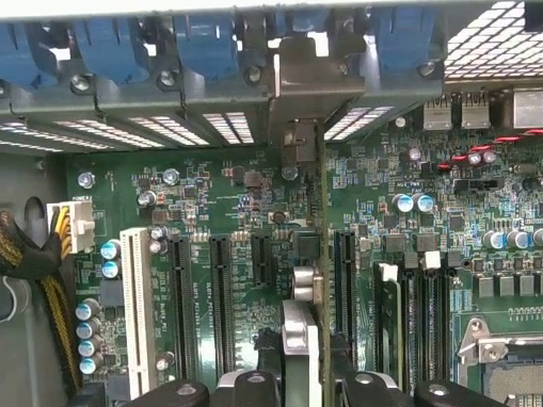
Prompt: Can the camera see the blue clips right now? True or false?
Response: True

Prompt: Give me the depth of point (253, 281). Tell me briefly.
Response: Approximately 21 centimetres.

